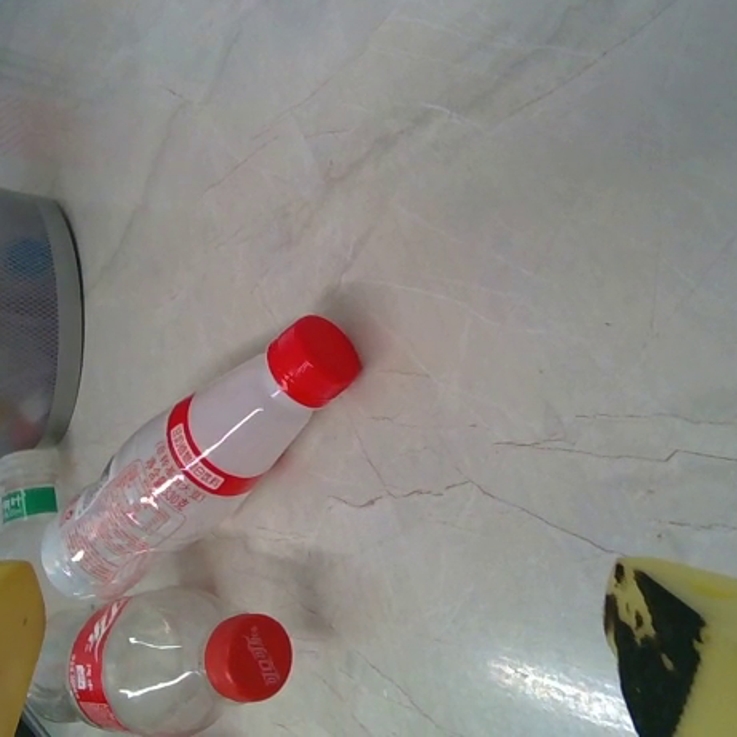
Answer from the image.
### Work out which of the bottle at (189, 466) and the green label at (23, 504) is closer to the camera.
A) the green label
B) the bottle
B

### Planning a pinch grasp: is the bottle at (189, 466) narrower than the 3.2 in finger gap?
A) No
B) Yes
B

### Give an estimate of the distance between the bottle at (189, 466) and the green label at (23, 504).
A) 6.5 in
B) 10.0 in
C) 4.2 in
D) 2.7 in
B

